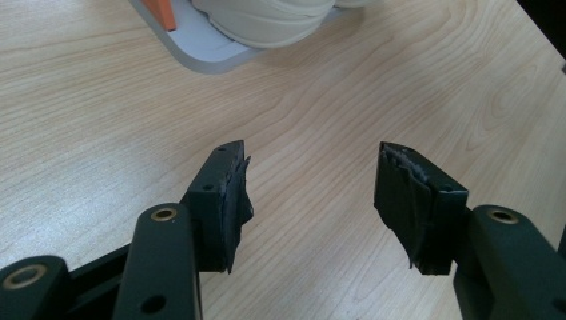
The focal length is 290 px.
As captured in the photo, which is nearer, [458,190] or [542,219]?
[458,190]

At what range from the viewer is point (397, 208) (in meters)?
0.09

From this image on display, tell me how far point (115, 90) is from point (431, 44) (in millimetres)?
306

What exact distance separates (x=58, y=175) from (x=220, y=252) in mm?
108

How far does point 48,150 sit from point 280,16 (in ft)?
0.46

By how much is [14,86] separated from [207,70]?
96mm

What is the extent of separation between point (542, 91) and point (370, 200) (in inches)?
13.96

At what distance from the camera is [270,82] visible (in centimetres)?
20.5

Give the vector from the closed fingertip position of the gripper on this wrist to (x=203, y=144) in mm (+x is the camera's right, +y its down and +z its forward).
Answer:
(-56, -11, 58)

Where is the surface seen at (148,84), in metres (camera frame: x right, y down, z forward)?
(-0.079, -0.044, 0.169)

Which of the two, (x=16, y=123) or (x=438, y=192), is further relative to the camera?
(x=16, y=123)

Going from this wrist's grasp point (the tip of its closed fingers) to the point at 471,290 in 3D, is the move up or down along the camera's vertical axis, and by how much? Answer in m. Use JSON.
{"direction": "down", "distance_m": 0.028}

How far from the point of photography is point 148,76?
170 mm

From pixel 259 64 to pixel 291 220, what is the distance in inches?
4.39

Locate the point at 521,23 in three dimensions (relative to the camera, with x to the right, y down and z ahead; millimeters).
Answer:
(359, -207, 434)

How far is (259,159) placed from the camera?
18.0 centimetres

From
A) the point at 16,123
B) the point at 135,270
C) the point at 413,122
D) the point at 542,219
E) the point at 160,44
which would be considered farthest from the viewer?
the point at 542,219

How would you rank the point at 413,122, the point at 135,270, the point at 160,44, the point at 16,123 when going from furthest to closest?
the point at 413,122, the point at 160,44, the point at 16,123, the point at 135,270

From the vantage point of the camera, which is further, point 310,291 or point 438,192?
point 310,291

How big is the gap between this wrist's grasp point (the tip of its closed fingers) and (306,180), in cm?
7.8

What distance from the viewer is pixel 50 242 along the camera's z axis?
0.13 meters

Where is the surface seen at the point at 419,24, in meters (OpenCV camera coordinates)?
(0.149, -0.148, 0.314)

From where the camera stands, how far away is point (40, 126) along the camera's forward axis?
140mm

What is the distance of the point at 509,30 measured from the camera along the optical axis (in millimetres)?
407

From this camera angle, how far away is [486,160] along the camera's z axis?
27.6cm

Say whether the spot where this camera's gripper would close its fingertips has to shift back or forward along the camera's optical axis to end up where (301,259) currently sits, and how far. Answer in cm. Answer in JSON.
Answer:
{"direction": "forward", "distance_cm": 5.7}

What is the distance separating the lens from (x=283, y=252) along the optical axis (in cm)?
16.6
